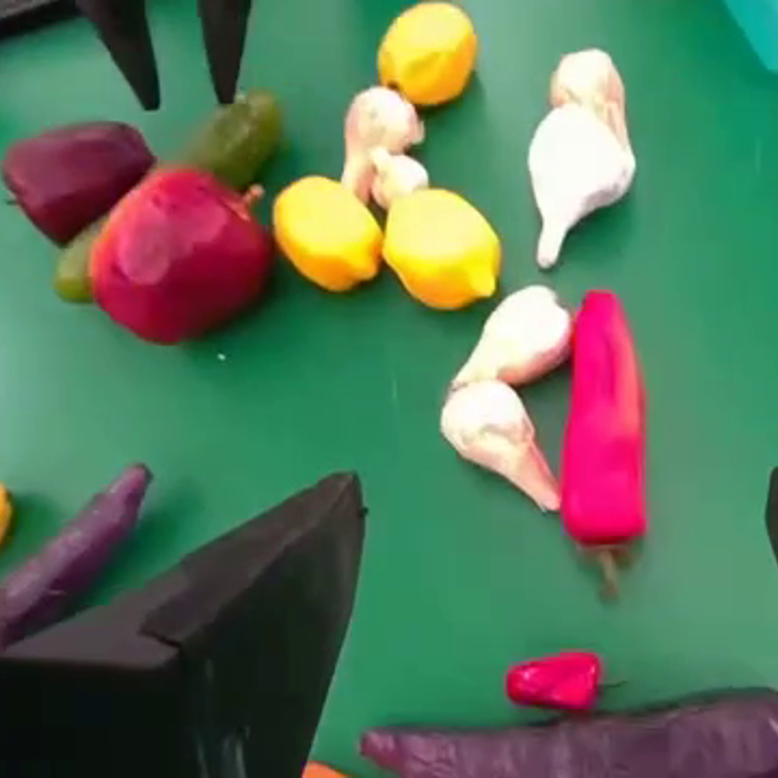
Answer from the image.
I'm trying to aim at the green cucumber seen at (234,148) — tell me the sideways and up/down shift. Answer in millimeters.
159 millimeters left; 43 millimeters up.
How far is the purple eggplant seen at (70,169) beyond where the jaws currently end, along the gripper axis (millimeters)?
317 millimeters.
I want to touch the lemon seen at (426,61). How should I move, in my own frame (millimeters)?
46 millimeters left; 91 millimeters up; 360 millimeters forward.
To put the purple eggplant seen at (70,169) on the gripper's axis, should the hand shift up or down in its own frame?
Up.
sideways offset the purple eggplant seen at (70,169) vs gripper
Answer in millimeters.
248 millimeters left.
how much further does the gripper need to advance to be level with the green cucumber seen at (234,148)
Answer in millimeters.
337 millimeters.
